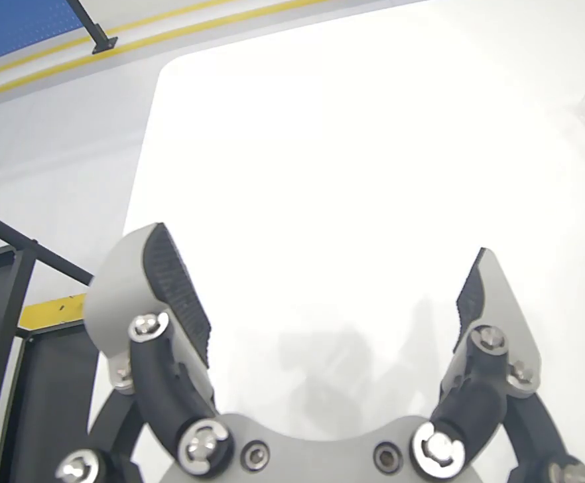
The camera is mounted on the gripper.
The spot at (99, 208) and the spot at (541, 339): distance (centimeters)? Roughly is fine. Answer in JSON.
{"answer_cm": 133}
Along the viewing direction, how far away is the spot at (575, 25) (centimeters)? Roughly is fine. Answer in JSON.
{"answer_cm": 28}
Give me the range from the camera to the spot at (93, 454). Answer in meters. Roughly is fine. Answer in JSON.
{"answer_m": 0.07}
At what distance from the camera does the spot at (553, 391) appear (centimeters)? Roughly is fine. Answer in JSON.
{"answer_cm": 14}
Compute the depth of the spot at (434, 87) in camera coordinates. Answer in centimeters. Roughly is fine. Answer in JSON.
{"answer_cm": 27}
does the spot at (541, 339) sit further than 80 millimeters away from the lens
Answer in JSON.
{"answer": true}
